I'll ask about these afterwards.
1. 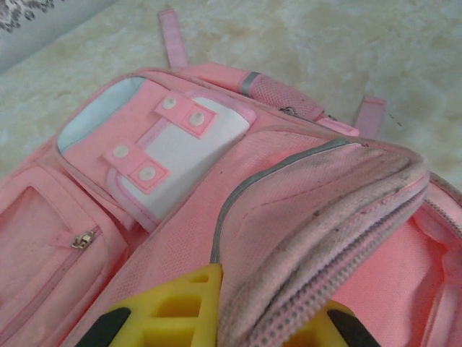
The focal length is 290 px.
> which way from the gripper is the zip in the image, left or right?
Left.
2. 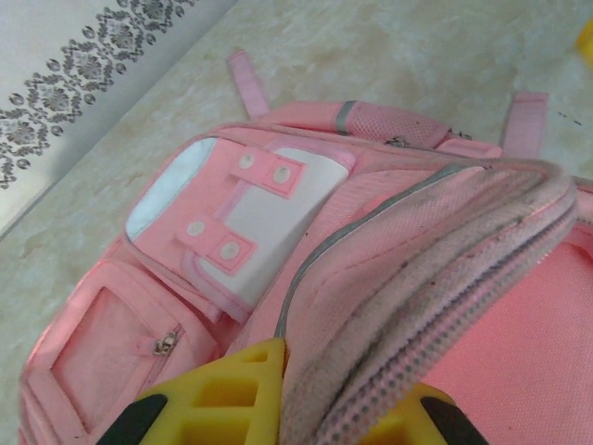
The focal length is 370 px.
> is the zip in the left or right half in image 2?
Right.
